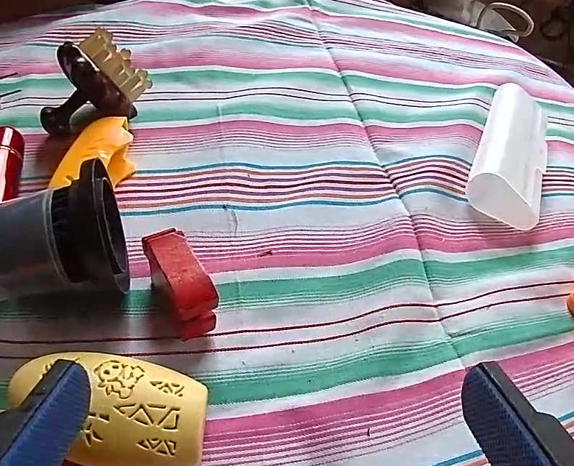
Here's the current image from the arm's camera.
camera to point <251, 236> distance pls
222 mm

Determine whether point <63, 136> is positioned at a distance of less than 600 mm from the camera. Return a boolean.
true

Estimate the true distance between point <63, 136> and point <185, 54>.
123 mm

Estimate the camera's range to point <386, 412>.
171 mm

How far back from the lens is point <225, 347>?
181 mm

Distance of point <203, 212> from the lens?
226 mm

What's the distance to point <185, 54> from the camera position?
318 mm

What distance is point <392, 15> from the camera at?
443 mm

